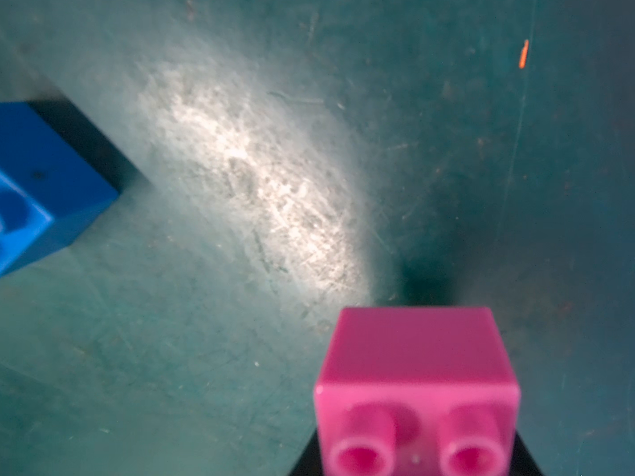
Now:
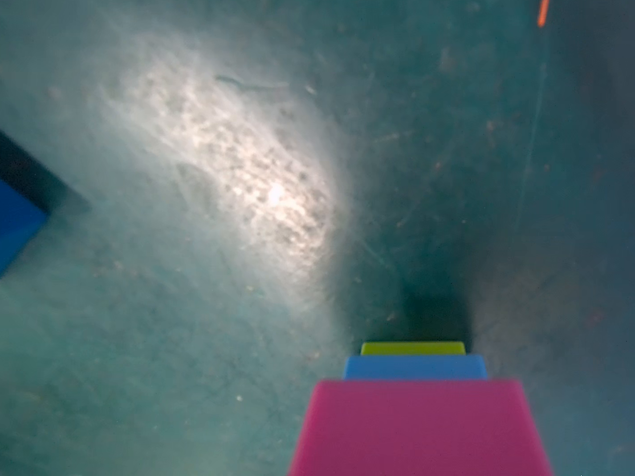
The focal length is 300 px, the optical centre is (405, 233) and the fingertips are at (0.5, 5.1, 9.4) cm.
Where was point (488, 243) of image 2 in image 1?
[476, 237]
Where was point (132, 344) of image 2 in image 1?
[171, 309]
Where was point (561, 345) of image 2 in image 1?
[536, 331]
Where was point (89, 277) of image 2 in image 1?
[144, 248]
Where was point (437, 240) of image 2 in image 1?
[434, 232]
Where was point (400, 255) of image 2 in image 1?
[403, 243]
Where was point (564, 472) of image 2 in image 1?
[540, 453]
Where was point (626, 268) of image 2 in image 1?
[591, 266]
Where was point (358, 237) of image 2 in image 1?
[369, 226]
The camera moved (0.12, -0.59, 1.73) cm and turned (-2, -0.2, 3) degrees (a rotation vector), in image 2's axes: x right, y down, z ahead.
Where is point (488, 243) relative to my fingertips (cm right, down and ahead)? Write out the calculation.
Match in image 1: (476, 237)
Lens distortion: small
Without the rotation = (476, 237) rotated by (2, 0.2, -3) degrees = (477, 223)
Shift in y = 223 − 243 = -20 px
Pixels from centre = 223 − 233 = -10 px
Depth = (focal length × move down − pixels from centre × move ahead) / shift = (300 × (-0.59) − (-10) × 1.73) / (-20) = (-177 − (-17.3)) / (-20) = -159.7 / (-20) = 8.0 cm
Right of the camera = (x − centre x) × depth / focal length = (488 − 405) × 8.0 / 300 = 2.2 cm
Down from the camera = (y − centre y) × depth / focal length = (243 − 233) × 8.0 / 300 = 0.3 cm
From the fingertips = (right, down, depth) − fingertips = (2.2, 0.3, 8.0) − (0.5, 5.1, 9.4) = (1.7, -4.8, -1.4) cm
Between the fingers? no
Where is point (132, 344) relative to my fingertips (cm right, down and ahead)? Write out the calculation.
Match in image 1: (171, 309)
Lens distortion: small
Without the rotation = (171, 309) rotated by (2, 0.2, -3) degrees = (179, 310)
Shift in x = 179 − 132 = 47 px
Pixels from centre = 179 − 405 = -226 px
Depth = (focal length × move right − pixels from centre × move ahead) / shift = (300 × 0.12 − (-226) × 1.73) / 47 = (36 − (-390.98)) / 47 = 426.98 / 47 = 9.1 cm
Right of the camera ≈ -8.3 cm
Down from the camera ≈ 3.2 cm
From the fingertips = (right, down, depth) − fingertips = (-8.3, 3.2, 9.1) − (0.5, 5.1, 9.4) = (-8.8, -1.9, -0.3) cm
Between the fingers? no
